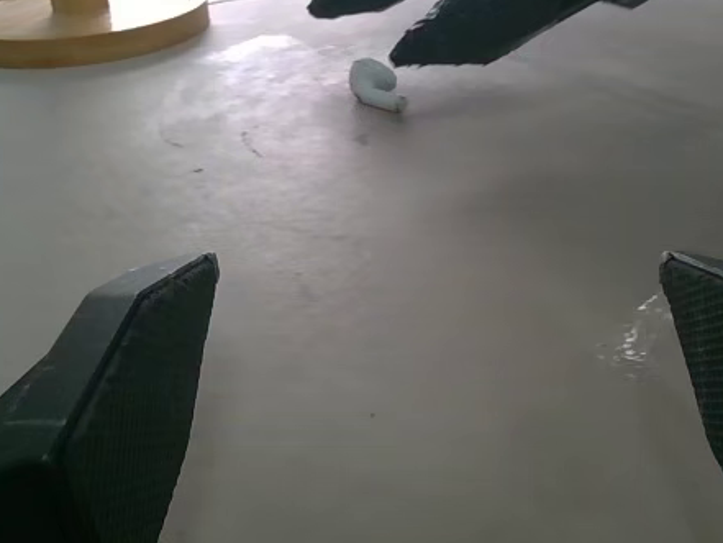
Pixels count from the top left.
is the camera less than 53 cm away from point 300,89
Yes
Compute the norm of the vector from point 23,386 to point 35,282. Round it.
10 cm
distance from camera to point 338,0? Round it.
26 cm
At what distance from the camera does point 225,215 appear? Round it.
18 cm
